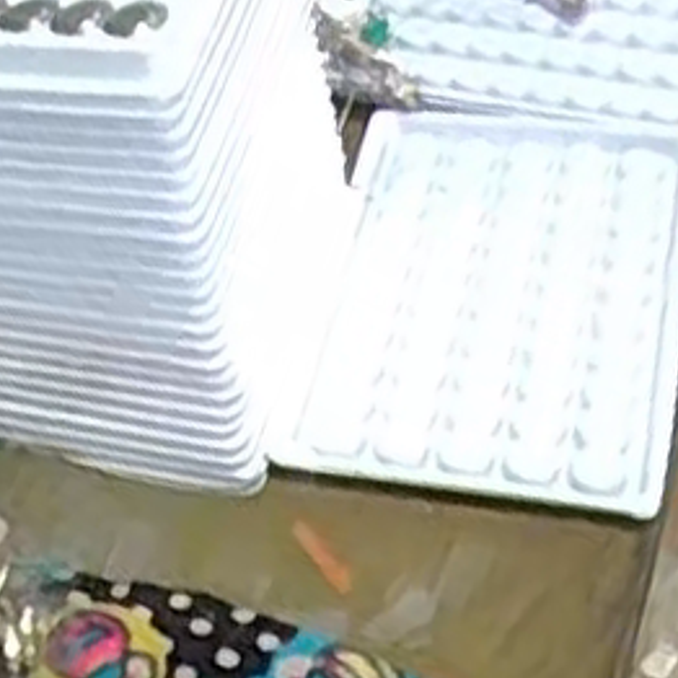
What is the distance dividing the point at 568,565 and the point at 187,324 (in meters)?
0.105

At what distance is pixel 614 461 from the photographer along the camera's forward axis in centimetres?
38.3

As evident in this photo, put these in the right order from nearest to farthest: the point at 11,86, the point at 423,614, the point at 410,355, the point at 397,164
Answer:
the point at 11,86 → the point at 423,614 → the point at 410,355 → the point at 397,164

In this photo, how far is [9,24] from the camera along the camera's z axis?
0.320 m

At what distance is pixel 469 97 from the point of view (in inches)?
18.49

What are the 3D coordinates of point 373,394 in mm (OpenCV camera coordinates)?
(9, 14, 398)

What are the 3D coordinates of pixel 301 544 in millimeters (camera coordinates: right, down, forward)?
(-9, 49, 380)

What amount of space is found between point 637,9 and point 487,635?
0.727 ft

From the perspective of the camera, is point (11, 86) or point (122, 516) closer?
point (11, 86)

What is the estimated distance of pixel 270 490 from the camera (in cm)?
39.1

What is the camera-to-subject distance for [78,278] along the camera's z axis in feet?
1.175

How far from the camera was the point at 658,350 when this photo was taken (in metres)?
0.400

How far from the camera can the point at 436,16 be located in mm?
500

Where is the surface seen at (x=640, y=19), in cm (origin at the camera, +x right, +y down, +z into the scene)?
(9.4, -9.9, 49.0)

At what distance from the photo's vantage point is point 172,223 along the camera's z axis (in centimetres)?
33.6

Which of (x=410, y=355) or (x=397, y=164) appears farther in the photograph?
(x=397, y=164)

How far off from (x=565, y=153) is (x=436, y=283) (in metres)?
0.059

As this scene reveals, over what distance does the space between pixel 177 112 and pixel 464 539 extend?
0.424 ft

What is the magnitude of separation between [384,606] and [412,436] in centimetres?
4.6

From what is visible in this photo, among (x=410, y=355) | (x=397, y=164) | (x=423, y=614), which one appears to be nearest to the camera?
(x=423, y=614)

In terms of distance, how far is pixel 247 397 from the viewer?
372 mm

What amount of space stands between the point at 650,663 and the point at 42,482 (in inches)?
31.55

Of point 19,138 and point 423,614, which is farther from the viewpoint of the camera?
point 423,614
